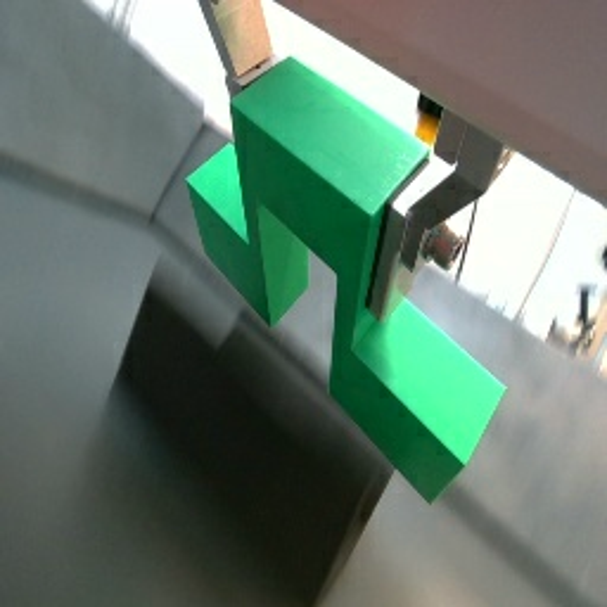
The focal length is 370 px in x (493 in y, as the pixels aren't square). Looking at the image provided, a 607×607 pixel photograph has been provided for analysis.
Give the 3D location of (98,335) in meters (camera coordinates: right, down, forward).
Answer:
(-0.113, 0.013, 0.210)

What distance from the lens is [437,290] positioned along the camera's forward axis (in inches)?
17.20

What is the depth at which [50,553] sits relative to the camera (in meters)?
0.103

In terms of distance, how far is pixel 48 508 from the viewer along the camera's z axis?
0.372 feet

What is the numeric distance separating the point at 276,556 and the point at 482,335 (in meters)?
0.345

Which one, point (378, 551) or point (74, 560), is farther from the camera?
point (378, 551)

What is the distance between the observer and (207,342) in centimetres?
15.6

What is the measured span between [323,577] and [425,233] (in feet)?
0.307

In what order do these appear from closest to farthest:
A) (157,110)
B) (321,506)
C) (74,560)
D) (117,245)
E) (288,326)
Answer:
(74,560), (321,506), (117,245), (288,326), (157,110)

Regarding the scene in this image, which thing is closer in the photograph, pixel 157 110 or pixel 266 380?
pixel 266 380

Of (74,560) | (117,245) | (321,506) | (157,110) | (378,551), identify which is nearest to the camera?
(74,560)

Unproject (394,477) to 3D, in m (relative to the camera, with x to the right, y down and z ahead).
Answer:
(0.077, 0.101, 0.290)

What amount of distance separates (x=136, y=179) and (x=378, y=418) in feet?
1.440

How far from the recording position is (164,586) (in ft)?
0.376

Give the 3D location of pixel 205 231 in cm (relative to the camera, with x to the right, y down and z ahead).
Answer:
(-5.0, -3.1, 20.2)

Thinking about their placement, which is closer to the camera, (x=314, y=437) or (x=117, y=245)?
(x=314, y=437)

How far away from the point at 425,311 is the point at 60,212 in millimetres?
379

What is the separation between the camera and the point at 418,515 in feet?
0.854

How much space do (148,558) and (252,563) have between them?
40 mm

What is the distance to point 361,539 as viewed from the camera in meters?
0.197

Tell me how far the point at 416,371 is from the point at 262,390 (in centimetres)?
5.9

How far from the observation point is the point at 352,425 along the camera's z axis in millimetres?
208

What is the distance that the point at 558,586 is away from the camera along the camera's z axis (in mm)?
285
